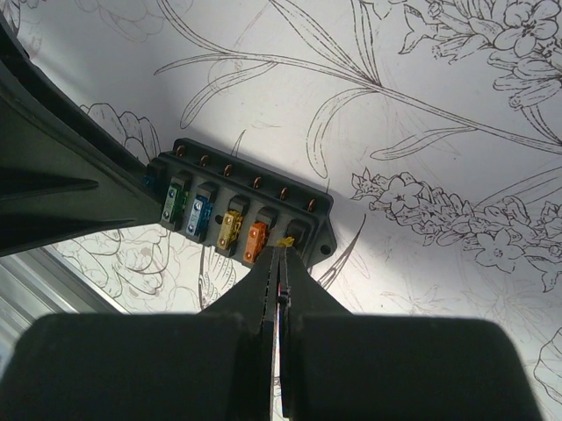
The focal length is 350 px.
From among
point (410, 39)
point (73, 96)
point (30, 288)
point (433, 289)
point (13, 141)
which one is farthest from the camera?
point (30, 288)

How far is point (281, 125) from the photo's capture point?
0.592 ft

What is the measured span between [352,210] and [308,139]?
43mm

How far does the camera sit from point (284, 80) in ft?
0.572

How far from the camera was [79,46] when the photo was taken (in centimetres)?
20.8

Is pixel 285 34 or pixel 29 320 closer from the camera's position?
pixel 285 34

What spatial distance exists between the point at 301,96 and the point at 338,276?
9.8 cm

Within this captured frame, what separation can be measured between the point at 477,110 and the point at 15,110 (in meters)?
0.183

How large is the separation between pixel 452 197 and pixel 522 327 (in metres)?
0.073

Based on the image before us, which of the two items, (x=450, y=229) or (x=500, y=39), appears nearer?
(x=500, y=39)

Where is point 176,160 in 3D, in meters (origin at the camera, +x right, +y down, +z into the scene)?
(-0.056, -0.027, 0.180)

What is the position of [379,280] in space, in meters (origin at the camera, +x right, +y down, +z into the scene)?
(0.051, 0.036, 0.183)

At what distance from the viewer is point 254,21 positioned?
172 millimetres

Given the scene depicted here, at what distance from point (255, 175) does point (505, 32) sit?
12.6cm

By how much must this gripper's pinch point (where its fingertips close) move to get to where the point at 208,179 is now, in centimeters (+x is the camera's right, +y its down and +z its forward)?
(-3.2, -3.5, 2.5)

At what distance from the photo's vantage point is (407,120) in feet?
0.529

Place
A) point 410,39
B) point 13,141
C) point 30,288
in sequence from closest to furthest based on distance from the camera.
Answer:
point 13,141
point 410,39
point 30,288

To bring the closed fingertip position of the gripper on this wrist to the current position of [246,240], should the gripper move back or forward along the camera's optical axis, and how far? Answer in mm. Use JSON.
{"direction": "forward", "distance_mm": 23}

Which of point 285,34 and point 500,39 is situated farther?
point 285,34

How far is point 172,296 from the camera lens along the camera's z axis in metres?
0.230

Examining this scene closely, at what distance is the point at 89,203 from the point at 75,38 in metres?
0.122

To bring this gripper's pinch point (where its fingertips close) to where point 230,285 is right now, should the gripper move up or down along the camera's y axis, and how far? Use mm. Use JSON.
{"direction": "down", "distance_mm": 27}

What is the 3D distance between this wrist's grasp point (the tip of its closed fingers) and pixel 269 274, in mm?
43

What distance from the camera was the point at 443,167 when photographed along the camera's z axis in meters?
0.161

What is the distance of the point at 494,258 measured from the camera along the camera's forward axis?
163mm

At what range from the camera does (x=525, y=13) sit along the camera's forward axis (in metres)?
0.138

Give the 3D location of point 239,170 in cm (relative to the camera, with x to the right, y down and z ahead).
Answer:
(-2.3, -2.2, 18.1)
